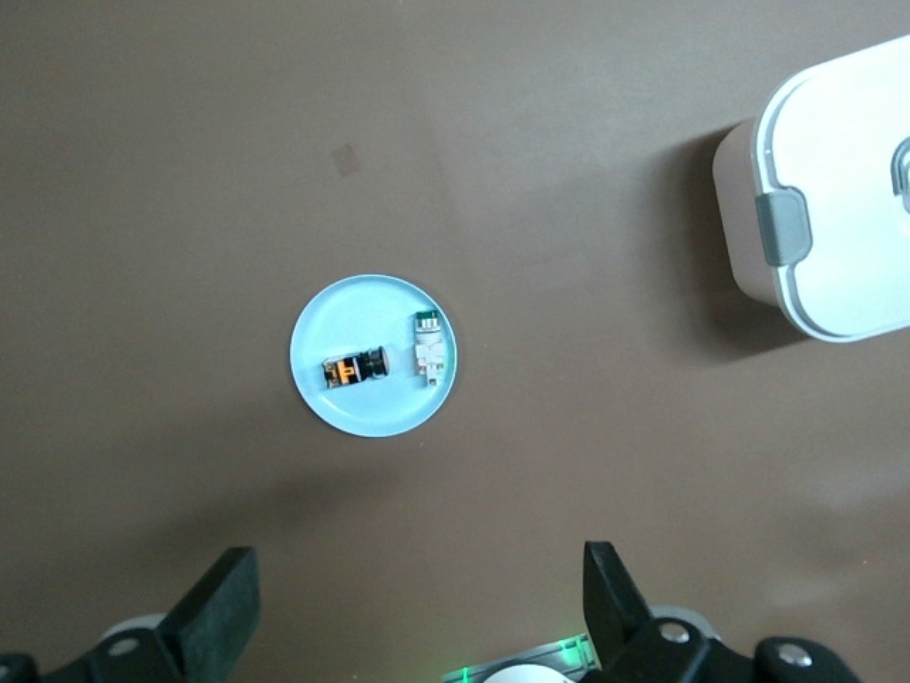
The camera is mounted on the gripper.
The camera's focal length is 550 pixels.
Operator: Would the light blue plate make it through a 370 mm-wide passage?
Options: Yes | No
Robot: Yes
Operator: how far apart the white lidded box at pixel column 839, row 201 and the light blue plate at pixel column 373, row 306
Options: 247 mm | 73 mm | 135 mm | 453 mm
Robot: 453 mm
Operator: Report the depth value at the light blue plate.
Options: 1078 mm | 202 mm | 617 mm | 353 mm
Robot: 617 mm
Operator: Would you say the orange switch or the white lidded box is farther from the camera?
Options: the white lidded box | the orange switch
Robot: the orange switch
